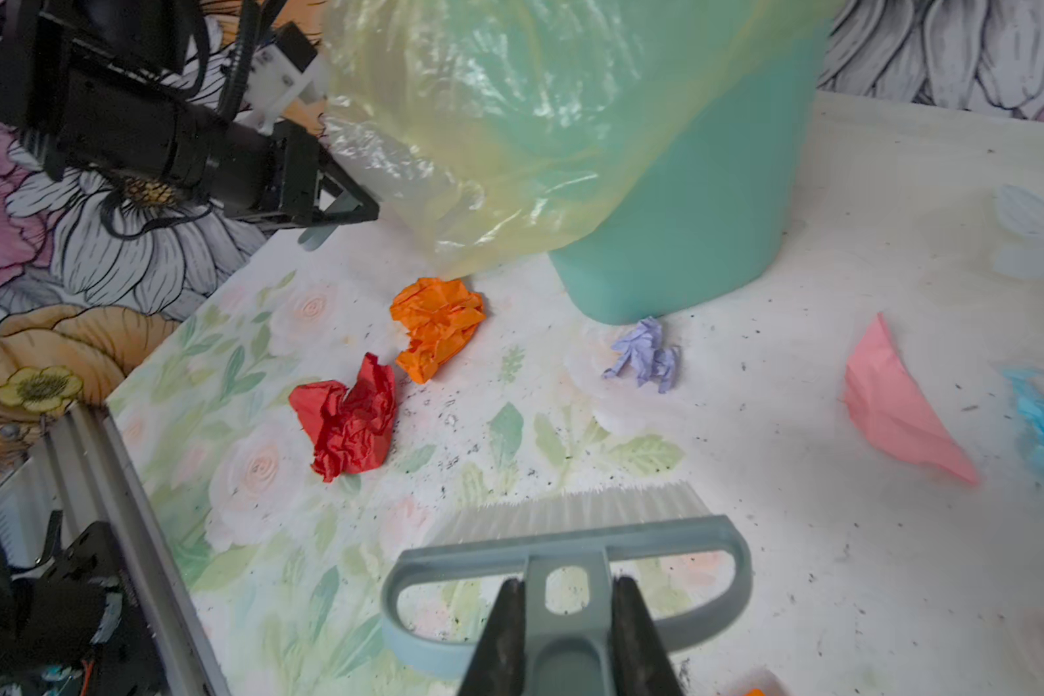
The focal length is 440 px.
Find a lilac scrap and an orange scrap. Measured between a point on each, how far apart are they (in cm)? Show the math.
Lilac scrap: pixel (654, 359), depth ≈ 34.7 cm
Orange scrap: pixel (439, 313), depth ≈ 41.8 cm
Offset across the image ≈ 19.4 cm
Depth offset = 41.8 - 34.7 = 7.1 cm
Distance = sqrt(offset across the image^2 + depth offset^2) = sqrt(19.4^2 + 7.1^2) = 20.7 cm
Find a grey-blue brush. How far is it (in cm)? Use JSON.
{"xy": [579, 529], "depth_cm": 10.4}
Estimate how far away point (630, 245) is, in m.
0.29
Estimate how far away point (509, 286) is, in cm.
44.0
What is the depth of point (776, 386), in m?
0.32
